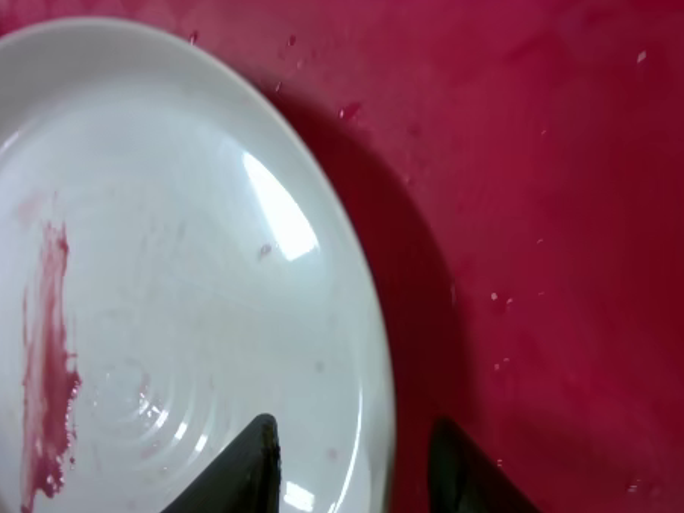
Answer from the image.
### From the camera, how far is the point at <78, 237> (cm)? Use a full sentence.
The point at <78, 237> lies at roughly 14.9 centimetres from the camera.

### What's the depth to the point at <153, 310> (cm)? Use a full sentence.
From where the picture was taken, the point at <153, 310> is about 13.9 centimetres away.

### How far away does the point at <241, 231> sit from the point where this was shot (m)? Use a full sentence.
Relative to the camera, the point at <241, 231> sits at a depth of 0.127 metres.

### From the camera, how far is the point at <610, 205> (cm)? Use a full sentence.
Along the camera's viewing axis, the point at <610, 205> is 9.7 centimetres out.

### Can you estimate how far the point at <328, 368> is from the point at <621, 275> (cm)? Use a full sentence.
The straight-line distance between the point at <621, 275> and the point at <328, 368> is 6.8 centimetres.

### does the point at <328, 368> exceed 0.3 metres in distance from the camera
No.

